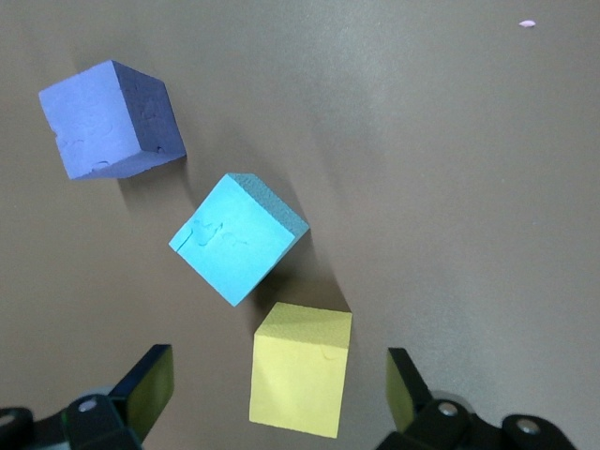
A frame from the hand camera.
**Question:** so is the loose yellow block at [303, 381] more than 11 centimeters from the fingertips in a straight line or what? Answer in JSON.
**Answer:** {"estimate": false}

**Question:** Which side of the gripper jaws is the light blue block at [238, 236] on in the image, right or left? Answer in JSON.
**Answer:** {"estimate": "left"}

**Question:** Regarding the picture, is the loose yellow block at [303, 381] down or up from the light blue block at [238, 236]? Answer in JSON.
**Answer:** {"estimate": "down"}

